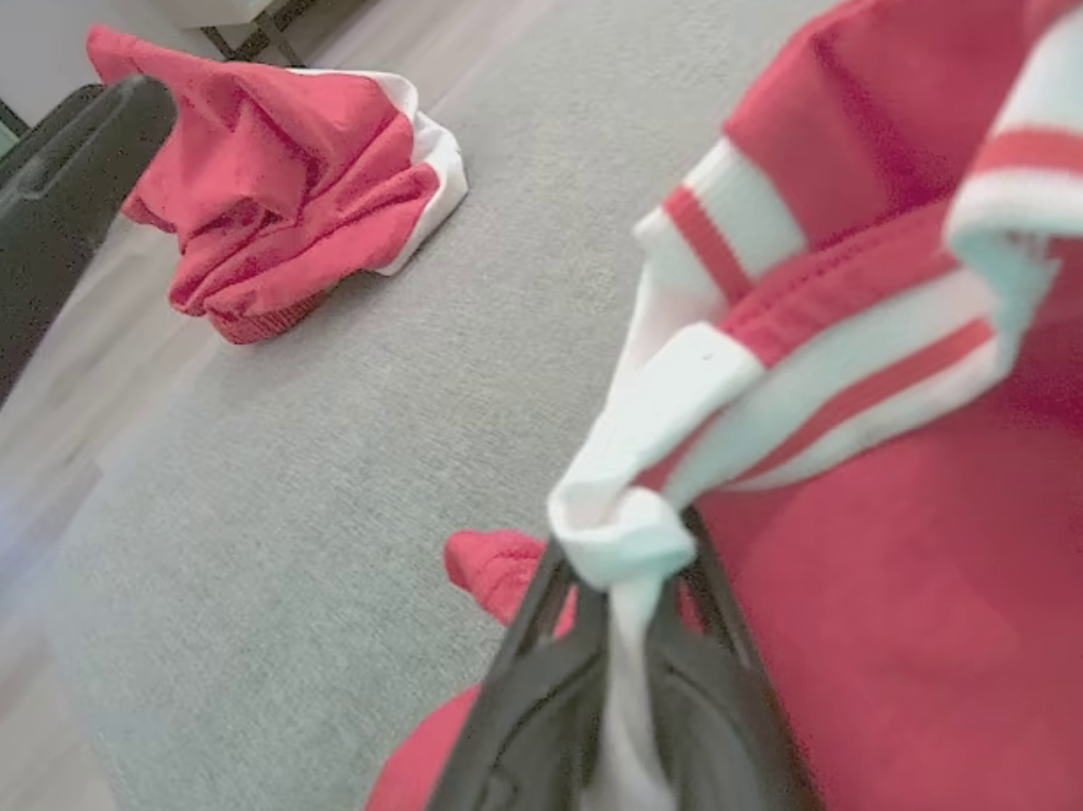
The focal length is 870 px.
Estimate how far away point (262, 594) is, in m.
0.303
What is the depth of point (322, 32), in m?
1.965
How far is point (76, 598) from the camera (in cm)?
38.3
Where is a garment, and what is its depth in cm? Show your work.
Pixel: (306, 177)
Endpoints: (239, 341), (284, 69)
Apparent size = √((284 - 239)² + (341 - 69)²) = 276 px
True size ≈ 11.8 cm
Distance = focal length · true size / apparent size = 870 · 11.8 / 276 = 37.2 cm
